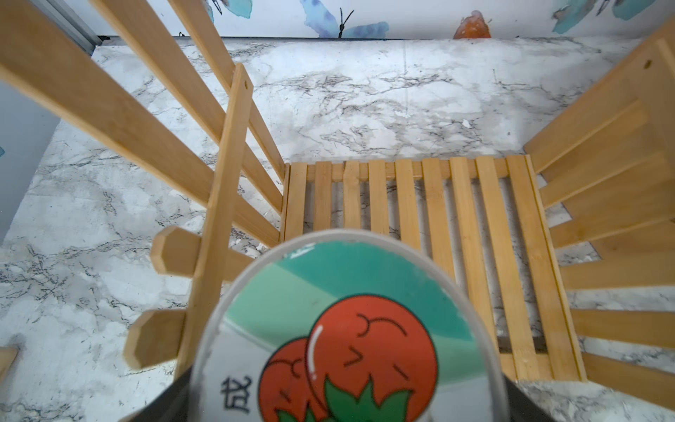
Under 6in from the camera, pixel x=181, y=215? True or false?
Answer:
False.
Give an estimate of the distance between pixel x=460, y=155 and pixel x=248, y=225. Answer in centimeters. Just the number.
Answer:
26.0
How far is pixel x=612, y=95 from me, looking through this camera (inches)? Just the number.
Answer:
7.3
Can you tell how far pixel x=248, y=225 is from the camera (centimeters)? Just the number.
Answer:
18.4
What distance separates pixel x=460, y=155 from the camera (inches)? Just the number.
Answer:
11.6
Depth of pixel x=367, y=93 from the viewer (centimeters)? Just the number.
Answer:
33.4
